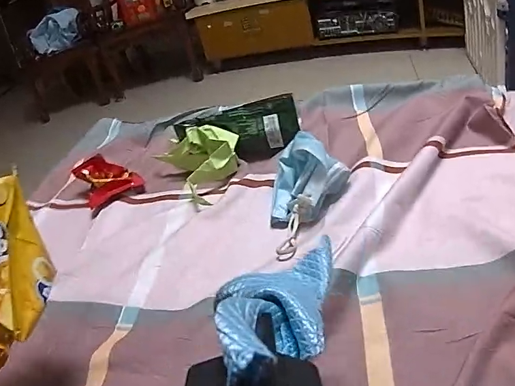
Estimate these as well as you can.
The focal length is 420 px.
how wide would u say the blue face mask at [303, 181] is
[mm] 53 mm
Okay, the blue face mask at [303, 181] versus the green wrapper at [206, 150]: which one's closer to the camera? the blue face mask
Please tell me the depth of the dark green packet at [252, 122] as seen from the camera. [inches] 17.5 in
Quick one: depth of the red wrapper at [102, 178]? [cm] 48.0 cm
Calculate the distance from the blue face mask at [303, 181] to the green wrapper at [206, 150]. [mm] 131 mm
